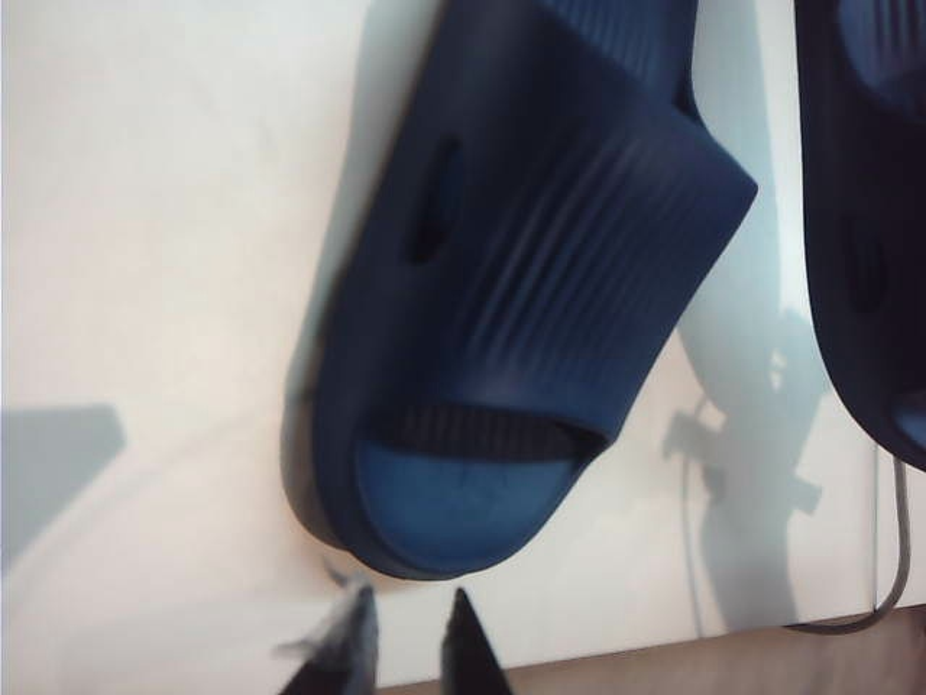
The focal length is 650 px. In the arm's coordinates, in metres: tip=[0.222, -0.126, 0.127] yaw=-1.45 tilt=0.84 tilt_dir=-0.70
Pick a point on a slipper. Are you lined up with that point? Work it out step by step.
Slipper: at (557, 206)
Going straight down, the gripper lands at: (189, 493)
Error right in the image ≈ 0.069 m
Error up in the image ≈ 0.078 m
Image right, in the arm's axes = (cos(yaw), sin(yaw)) = (cos(-1.45), sin(-1.45)) = (0.121, -0.993)
Image up, in the arm's axes = (-sin(yaw), cos(yaw)) = (0.993, 0.121)
Move = error right · image right + error up · image up = 0.069 · (0.121, -0.993) + 0.078 · (0.993, 0.121) = (0.086, -0.059) m
Target = tip + move = (0.222, -0.126) + (0.086, -0.059) = (0.308, -0.185) m
Distance to move = √(0.086² + (-0.059)²) = 0.104 m
Lined up (within 0.02 m)? 0.104 ≥ 0.02, so no
